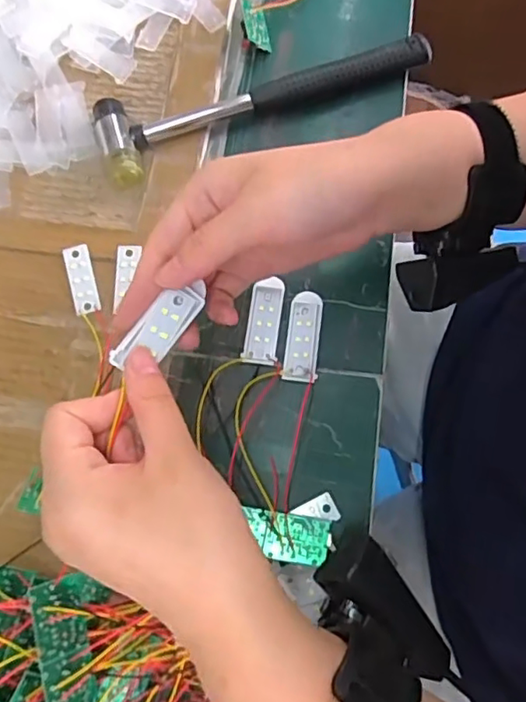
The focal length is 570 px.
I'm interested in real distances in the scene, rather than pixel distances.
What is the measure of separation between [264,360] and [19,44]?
0.28m

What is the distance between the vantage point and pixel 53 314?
1.241ft

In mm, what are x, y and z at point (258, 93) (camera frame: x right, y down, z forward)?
(-3, -182, 390)

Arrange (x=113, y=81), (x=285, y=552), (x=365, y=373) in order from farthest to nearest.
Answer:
(x=113, y=81)
(x=365, y=373)
(x=285, y=552)

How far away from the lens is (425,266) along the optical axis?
0.32 metres

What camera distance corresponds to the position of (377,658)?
0.808ft

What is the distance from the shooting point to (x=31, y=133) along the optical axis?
39.5cm

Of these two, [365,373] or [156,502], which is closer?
[156,502]

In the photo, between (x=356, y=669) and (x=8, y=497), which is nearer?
(x=356, y=669)

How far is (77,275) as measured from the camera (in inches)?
15.03

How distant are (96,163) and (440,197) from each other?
24.3cm

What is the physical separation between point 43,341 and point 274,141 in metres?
0.21

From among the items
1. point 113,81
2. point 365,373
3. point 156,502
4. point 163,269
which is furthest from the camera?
point 113,81

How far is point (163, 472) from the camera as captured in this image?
23.9 centimetres

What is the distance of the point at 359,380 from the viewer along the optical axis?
0.36 metres

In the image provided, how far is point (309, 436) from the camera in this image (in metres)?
0.35

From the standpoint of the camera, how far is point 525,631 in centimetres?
37.3

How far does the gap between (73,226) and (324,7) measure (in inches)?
9.86

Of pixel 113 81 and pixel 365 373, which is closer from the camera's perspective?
pixel 365 373

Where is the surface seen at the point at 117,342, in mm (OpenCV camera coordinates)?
(-70, -6, 280)

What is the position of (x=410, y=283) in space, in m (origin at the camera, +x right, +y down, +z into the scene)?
(0.086, -0.041, 0.331)

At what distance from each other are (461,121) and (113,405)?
0.22 m

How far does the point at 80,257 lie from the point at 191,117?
122 millimetres
